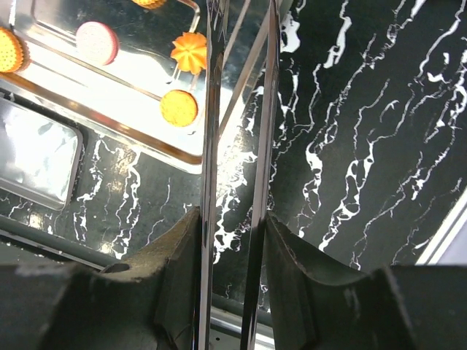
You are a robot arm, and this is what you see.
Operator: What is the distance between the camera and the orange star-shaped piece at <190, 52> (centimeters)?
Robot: About 30.2 centimetres.
